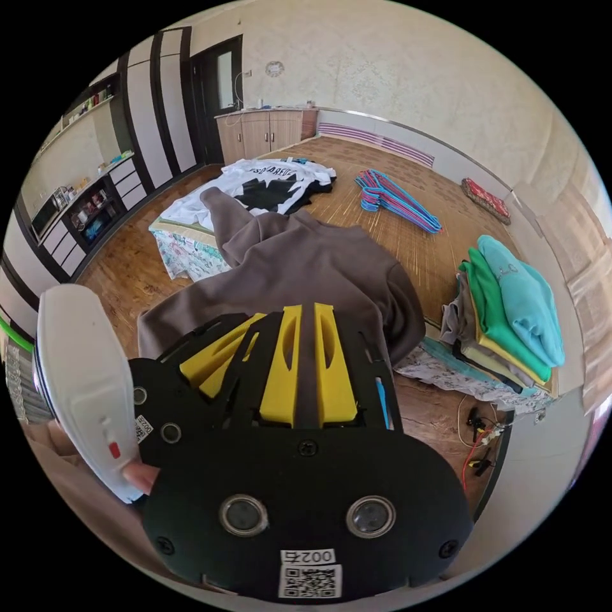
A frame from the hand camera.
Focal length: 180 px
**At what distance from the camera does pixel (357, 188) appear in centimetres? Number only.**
75.0

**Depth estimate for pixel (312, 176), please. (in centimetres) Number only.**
66.7

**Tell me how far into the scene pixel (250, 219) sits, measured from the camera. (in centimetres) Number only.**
49.8

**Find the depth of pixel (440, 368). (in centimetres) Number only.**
51.4

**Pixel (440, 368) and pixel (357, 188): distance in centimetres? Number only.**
87.7

